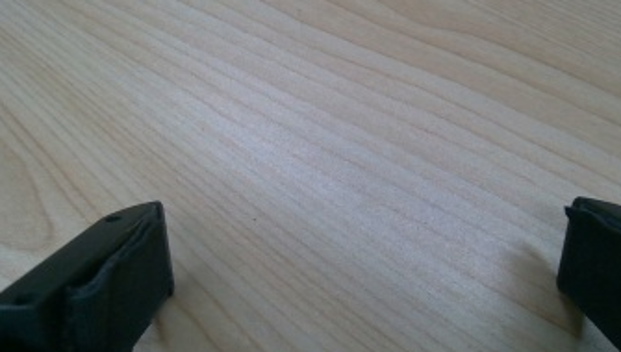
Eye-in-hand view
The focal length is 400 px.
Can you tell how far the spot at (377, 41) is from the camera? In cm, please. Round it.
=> 13 cm.
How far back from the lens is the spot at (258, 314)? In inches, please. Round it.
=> 4 in.
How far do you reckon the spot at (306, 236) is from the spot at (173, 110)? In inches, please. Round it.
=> 2 in.
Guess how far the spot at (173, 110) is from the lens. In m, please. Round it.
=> 0.12 m.
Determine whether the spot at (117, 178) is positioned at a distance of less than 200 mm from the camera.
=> Yes.
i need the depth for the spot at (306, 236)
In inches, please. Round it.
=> 4 in.
